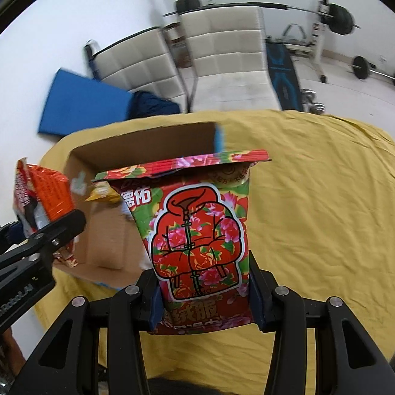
Compute the norm of the vector from the yellow cloth @ 329,197 to the spot at 93,298.
Answer:
53.6 cm.
depth from camera for the red flowered snack bag @ 199,240
Answer:
8.2 cm.
Which has the larger distance to the camera, the spot at 187,342 or the spot at 335,107?
Answer:
The spot at 335,107.
